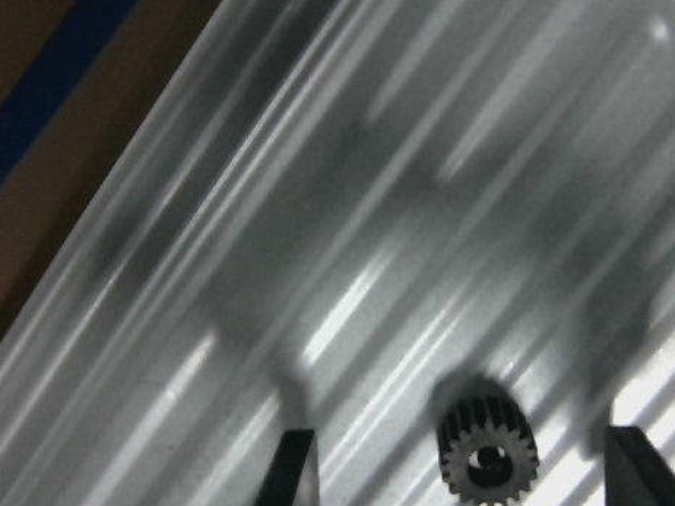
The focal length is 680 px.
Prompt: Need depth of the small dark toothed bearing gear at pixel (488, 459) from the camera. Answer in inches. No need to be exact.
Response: 6 inches, roughly.

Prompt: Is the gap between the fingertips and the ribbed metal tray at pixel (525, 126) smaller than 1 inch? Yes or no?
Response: no

